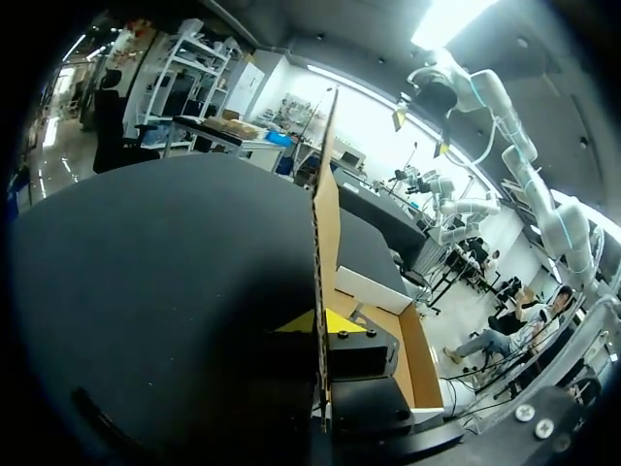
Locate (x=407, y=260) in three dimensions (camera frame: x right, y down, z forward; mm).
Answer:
(580, 137, 1269)

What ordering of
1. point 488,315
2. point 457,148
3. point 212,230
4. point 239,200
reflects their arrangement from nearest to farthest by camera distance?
1. point 212,230
2. point 239,200
3. point 488,315
4. point 457,148

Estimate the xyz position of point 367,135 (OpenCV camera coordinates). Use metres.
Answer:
(1.065, -2.345, 4.069)

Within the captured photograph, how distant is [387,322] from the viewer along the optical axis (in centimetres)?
29.1

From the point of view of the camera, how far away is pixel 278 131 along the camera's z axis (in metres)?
3.797

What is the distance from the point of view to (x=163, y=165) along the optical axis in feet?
1.232

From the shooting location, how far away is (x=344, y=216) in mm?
670

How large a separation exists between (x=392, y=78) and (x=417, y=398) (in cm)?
479.1

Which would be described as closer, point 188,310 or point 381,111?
point 188,310

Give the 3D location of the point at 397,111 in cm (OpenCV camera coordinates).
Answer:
(14.8, -24.6, 31.3)

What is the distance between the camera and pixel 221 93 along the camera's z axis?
251.8 centimetres

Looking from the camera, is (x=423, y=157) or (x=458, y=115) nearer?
(x=458, y=115)

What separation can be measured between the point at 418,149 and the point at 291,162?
2.913 metres

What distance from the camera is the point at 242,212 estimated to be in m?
0.378

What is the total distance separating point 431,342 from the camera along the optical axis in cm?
149.5

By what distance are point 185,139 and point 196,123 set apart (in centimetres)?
205.3

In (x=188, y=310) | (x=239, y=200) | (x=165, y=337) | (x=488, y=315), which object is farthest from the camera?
(x=488, y=315)

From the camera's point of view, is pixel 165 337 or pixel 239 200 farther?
pixel 239 200

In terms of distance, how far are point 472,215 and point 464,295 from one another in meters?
2.546

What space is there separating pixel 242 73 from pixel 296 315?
12.899ft

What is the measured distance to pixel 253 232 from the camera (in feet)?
1.113

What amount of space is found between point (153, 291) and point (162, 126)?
118.36 inches

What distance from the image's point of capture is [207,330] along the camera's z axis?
0.518ft
